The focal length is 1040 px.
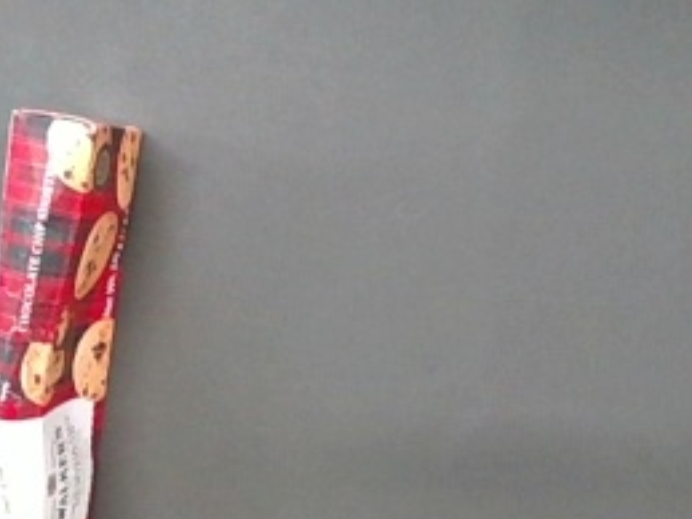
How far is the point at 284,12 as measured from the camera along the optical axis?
0.55 m

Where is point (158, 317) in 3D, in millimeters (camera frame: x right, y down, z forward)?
(-101, 31, 558)

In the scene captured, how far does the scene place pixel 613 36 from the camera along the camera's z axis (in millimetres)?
555

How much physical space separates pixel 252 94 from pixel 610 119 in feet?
0.61

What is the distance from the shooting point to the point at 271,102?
1.807 ft

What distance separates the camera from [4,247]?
476 millimetres

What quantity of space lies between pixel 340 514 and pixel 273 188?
0.18 meters

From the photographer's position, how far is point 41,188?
0.47m

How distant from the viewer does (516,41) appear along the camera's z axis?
0.55 metres

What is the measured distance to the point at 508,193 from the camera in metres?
0.56

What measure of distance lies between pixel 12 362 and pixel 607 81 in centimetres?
33.2

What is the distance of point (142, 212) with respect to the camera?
553 millimetres

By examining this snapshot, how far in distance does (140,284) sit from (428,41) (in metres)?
0.20

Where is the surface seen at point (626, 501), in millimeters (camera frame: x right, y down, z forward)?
(159, 137, 578)

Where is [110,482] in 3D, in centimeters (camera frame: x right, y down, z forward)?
(-13.1, 12.4, 56.4)

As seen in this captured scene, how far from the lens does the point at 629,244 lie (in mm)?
565

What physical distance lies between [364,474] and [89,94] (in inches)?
9.84

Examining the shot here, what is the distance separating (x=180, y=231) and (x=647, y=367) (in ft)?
0.87
